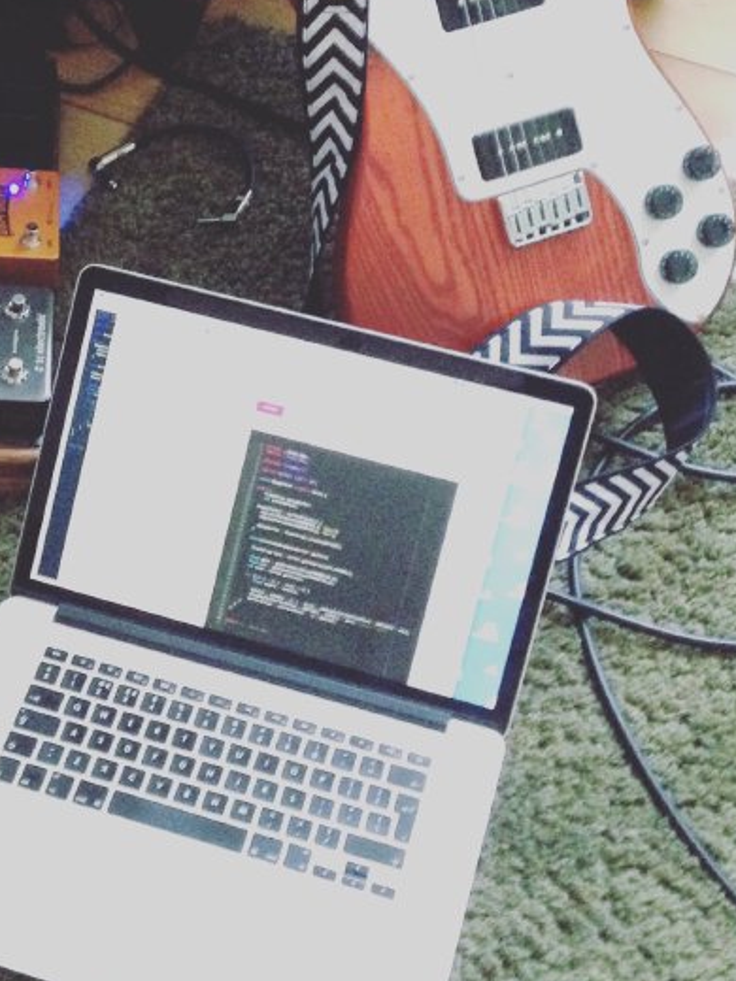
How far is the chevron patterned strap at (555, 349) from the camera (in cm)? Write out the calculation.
Endpoints: (548, 302), (635, 522)
Physical span ≈ 18.3 cm
Apparent span = sqrt((635 - 548)^2 + (522 - 302)^2) = 237 px
Focal length ≈ 1330 px
Depth = focal length * physical span / apparent span = 1330 * 18.3 / 237 = 102.7 cm
